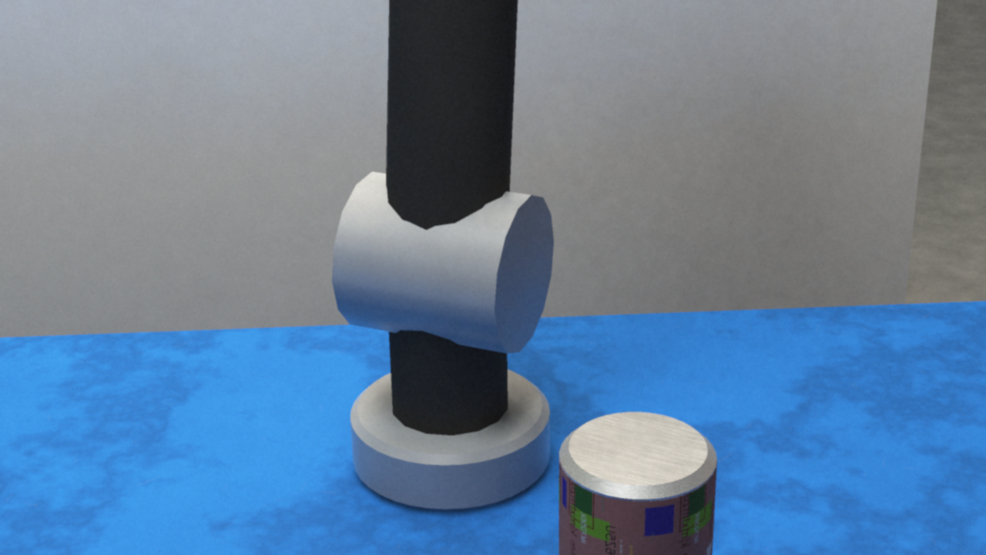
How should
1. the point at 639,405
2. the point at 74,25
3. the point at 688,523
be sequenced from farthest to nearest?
the point at 74,25
the point at 639,405
the point at 688,523

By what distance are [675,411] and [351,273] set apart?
22.9 cm

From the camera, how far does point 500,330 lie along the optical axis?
0.810 meters

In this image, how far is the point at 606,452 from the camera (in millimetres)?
676

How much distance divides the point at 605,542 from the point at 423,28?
268 mm

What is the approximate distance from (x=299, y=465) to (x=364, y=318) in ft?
0.355

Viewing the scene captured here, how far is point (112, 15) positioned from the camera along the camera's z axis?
1242 millimetres

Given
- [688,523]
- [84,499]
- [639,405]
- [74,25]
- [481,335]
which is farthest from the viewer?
[74,25]

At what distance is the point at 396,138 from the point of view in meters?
0.809

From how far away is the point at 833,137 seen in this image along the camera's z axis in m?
1.316

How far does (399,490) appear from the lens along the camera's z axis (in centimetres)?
85.3

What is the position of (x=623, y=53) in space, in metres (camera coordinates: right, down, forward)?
(0.103, -0.176, 1.276)

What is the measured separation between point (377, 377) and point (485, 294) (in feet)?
0.677

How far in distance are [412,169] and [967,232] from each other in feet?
8.228

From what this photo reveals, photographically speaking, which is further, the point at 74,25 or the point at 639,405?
the point at 74,25

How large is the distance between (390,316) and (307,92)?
487 mm

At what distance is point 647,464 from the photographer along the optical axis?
668 mm

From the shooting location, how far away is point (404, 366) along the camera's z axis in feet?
2.787

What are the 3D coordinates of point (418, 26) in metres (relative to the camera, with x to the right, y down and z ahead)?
(-0.036, -0.121, 0.782)

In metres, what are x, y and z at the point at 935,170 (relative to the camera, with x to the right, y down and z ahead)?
(0.929, -0.224, 3.407)

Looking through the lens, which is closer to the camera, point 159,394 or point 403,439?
point 403,439

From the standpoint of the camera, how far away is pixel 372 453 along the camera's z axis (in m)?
0.856
